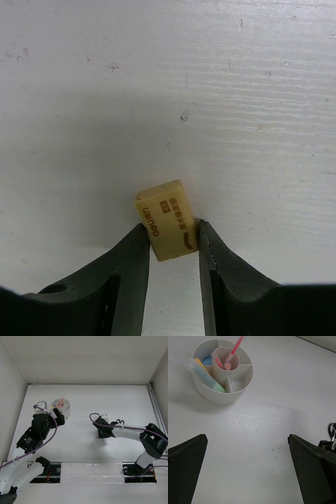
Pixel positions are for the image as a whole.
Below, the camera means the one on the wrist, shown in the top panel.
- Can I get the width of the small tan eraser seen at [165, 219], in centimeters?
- About 2.1 cm across.
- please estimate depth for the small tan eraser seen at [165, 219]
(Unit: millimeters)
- It's about 138 mm away.
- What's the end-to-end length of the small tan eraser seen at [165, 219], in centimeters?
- About 3.5 cm, I think.
